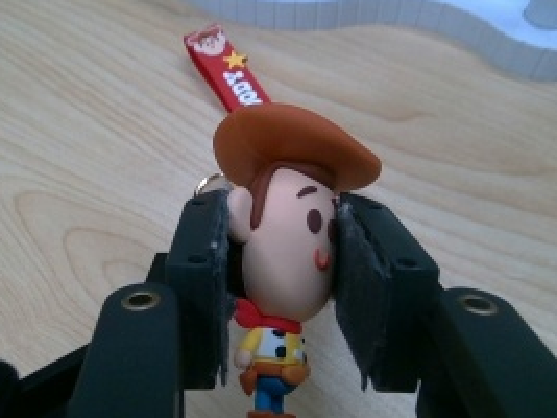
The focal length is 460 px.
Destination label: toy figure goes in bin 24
Prompt: Check whether the spot at pixel (265,74) lies at a greater depth than the spot at pixel (370,168). Return a boolean.
Response: true

Prompt: The red strap at pixel (228,70) — depth? (in centimeters)
Response: 19 centimeters

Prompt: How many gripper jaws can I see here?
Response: There are two gripper jaws.

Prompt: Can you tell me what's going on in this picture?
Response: A black gripper is holding a cartoon cowboy keychain by its head above a light wood-grain surface.

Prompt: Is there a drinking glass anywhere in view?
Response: No, there is no drinking glass in view.

Prompt: At what distance from the camera does the cowboy figure keychain at pixel (286,247) appear? (in centimeters)
Response: 9 centimeters

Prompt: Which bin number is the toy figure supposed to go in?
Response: Bin 24

